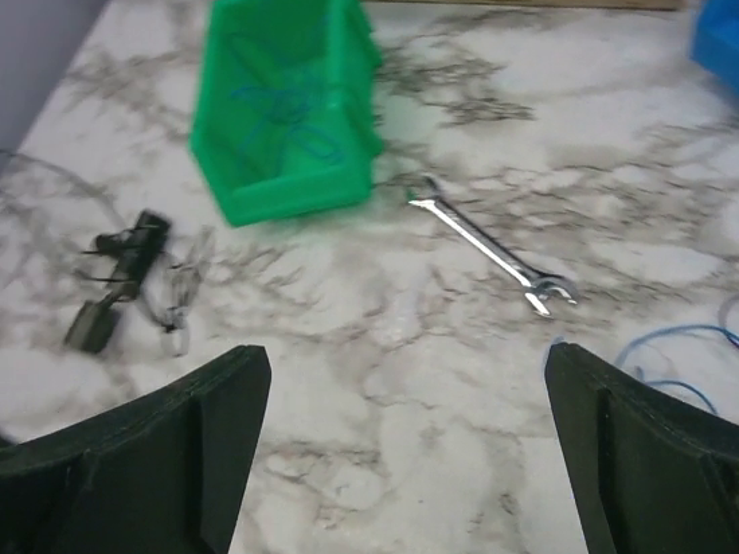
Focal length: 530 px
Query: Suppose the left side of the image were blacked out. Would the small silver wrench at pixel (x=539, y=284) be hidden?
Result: no
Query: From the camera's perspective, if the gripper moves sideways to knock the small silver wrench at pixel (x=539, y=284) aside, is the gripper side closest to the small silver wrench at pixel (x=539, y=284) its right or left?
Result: right
